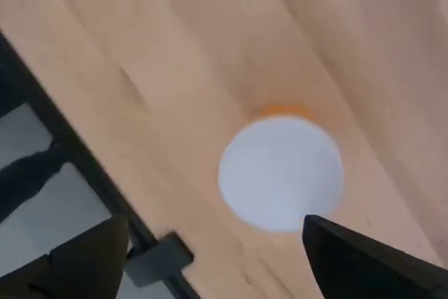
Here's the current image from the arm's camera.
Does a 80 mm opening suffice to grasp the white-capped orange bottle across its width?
Yep.
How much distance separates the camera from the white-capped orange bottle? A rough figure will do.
About 111 mm.
